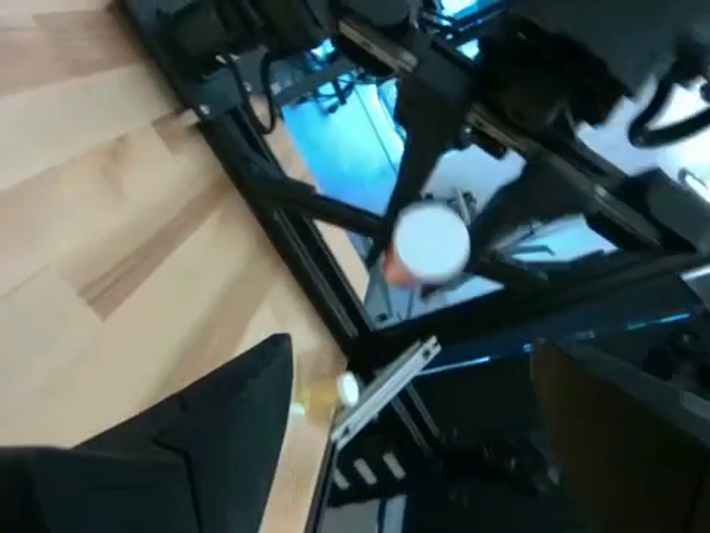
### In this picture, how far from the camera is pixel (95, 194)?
approximately 31.4 centimeters

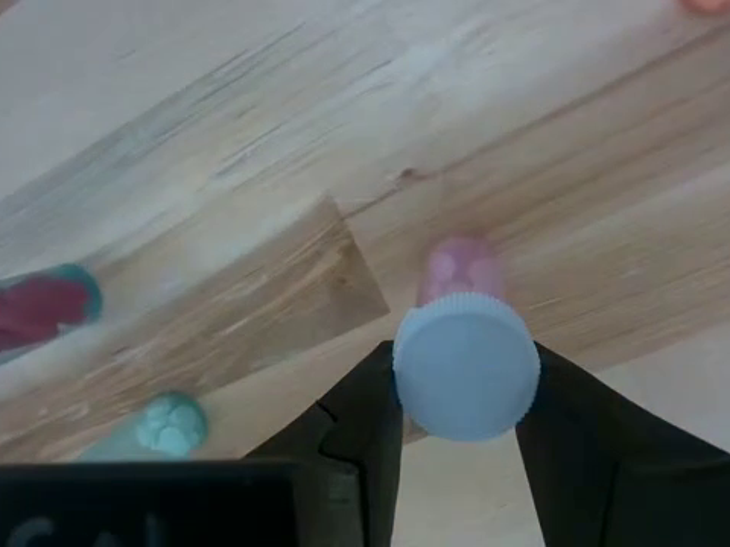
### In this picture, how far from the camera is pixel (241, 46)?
approximately 14.5 centimeters

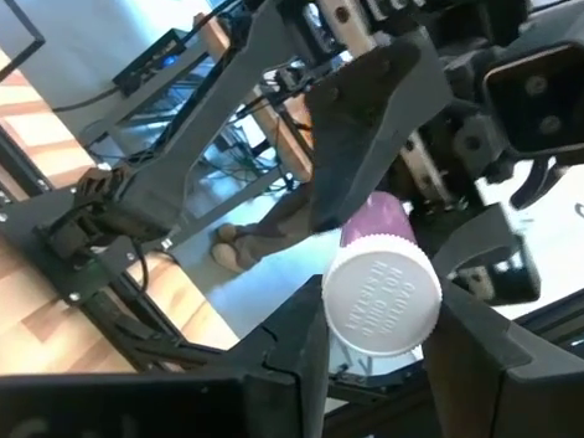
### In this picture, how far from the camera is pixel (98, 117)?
approximately 204.9 centimeters

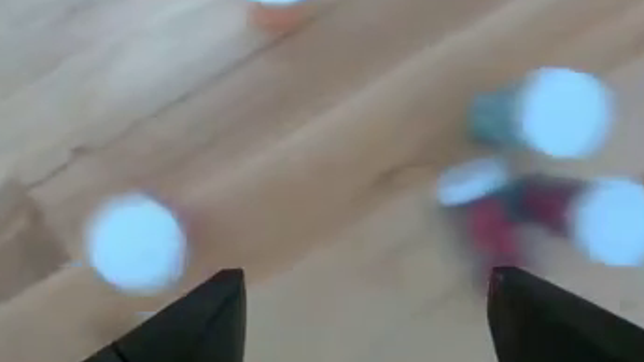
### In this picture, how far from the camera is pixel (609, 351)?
approximately 7.2 centimeters

